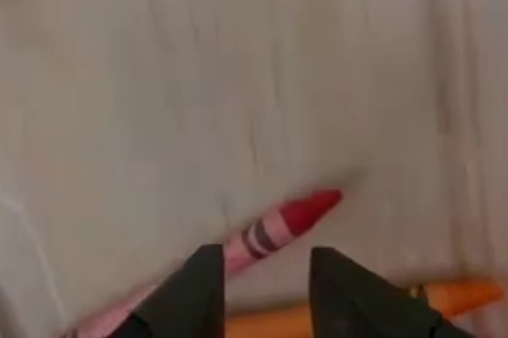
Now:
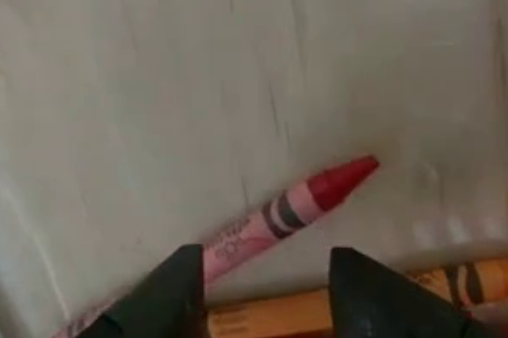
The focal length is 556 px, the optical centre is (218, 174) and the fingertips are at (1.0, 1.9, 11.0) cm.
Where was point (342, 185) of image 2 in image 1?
[311, 213]
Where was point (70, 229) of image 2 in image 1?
[72, 243]
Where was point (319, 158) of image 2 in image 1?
[292, 189]
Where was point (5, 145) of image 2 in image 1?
[18, 166]
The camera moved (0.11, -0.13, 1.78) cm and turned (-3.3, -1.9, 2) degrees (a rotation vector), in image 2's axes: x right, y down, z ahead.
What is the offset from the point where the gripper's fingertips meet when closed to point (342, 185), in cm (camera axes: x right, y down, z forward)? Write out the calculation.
In image 1: (311, 213)
Lens distortion: small, but there's too little parallax to triangulate reliably
Estimated depth ~ 11.2 cm
Right of the camera = (x - centre x) * depth / focal length = (342 - 218) * 11.2 / 556 = 2.5 cm
Down from the camera = (y - centre y) * depth / focal length = (185 - 174) * 11.2 / 556 = 0.2 cm
Offset = (right, down, depth) - fingertips = (2.5, 0.2, 11.2) - (1.0, 1.9, 11.0) = (1.5, -1.7, 0.2) cm
Between the fingers? maybe
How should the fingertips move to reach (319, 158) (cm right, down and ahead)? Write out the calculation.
In image 1: (292, 189)
Lens distortion: small
Without the rotation = (292, 189) rotated by (3.3, 1.9, -2) degrees = (311, 154)
Parallax in x = 311 - 319 = -8 px, too small to triangulate
Estimated depth ~ 11.5 cm
Right of the camera = (x - centre x) * depth / focal length = (319 - 218) * 11.5 / 556 = 2.1 cm
Down from the camera = (y - centre y) * depth / focal length = (158 - 174) * 11.5 / 556 = -0.3 cm
Offset = (right, down, depth) - fingertips = (2.1, -0.3, 11.5) - (1.0, 1.9, 11.0) = (1.1, -2.2, 0.5) cm
Between the fingers? no
